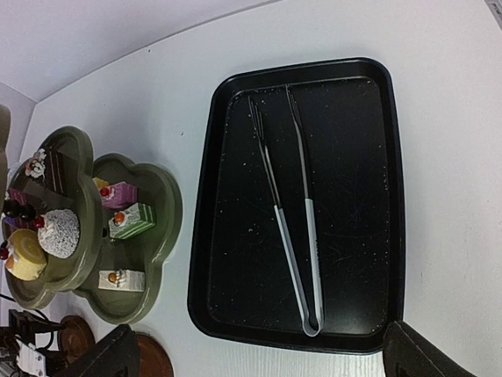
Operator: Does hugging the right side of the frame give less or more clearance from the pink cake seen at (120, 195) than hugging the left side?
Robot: More.
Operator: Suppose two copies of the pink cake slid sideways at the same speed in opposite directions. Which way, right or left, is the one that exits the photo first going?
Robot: Left.
